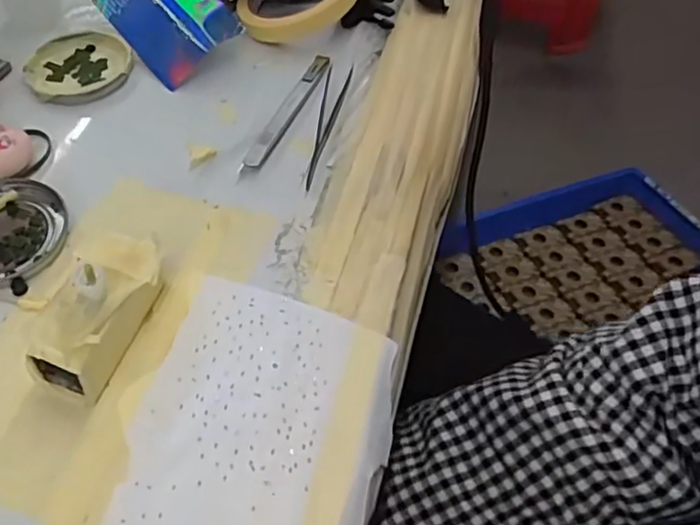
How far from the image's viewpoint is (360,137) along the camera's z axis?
428 mm

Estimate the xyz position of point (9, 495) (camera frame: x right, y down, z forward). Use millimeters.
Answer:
(-150, 103, 270)

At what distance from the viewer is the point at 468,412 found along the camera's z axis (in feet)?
1.416

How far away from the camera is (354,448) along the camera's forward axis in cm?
30.2

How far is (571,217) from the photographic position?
4.742 feet

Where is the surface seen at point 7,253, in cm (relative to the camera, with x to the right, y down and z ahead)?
(-19.8, -0.5, 34.4)

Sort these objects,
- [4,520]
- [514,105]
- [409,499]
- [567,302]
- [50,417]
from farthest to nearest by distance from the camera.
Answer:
1. [514,105]
2. [567,302]
3. [409,499]
4. [50,417]
5. [4,520]

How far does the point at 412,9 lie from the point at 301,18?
10.4 cm

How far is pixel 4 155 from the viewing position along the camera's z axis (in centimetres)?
36.9

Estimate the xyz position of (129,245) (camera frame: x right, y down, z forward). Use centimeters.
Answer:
(-11.4, -0.9, 31.7)

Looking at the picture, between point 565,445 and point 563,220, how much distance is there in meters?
1.107

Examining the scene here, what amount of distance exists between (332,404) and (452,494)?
0.454 feet

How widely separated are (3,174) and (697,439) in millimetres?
416

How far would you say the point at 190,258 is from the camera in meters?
0.353

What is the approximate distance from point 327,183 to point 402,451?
179 millimetres

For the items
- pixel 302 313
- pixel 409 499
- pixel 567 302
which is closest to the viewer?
pixel 302 313

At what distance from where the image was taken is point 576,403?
404 mm

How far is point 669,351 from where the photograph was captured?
15.16 inches

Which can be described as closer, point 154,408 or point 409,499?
point 154,408

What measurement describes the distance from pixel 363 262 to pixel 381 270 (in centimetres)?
1.0

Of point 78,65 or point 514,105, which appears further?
point 514,105

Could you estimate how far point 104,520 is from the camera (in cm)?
26.9

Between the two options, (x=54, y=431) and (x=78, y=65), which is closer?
(x=54, y=431)
